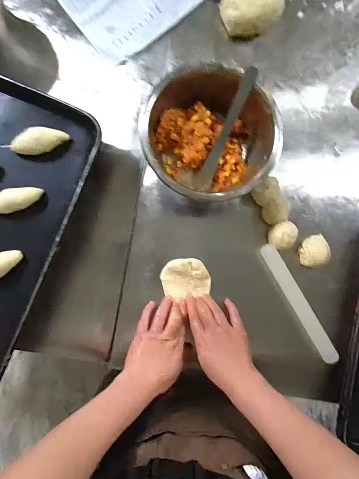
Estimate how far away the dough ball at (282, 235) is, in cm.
50.7
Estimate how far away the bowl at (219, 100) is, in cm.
47.3
